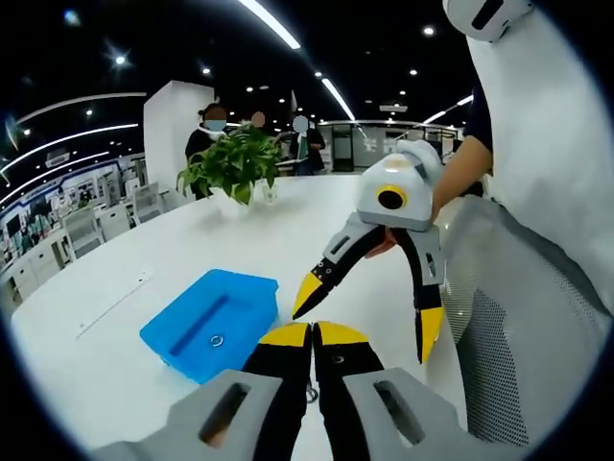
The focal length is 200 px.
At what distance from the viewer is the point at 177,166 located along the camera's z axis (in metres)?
2.472

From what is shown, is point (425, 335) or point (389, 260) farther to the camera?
point (389, 260)

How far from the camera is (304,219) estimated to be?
0.662 metres

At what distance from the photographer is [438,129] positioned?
4.379m

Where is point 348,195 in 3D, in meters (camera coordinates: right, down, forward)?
(0.183, -0.174, 0.954)

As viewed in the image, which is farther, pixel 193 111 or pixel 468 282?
pixel 193 111

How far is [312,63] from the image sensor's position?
282.6 centimetres

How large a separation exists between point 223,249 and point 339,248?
37.3 cm

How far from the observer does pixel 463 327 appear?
20.8cm

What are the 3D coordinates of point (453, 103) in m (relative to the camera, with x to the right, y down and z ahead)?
(3.774, -3.393, 3.530)

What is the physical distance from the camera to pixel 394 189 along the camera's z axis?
0.516 feet

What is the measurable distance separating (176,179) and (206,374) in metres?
3.158

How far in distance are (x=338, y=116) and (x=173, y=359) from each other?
5.904m

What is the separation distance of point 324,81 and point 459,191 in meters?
4.418

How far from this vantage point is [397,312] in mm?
251

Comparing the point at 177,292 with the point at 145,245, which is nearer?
the point at 177,292

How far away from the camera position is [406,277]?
0.326 m
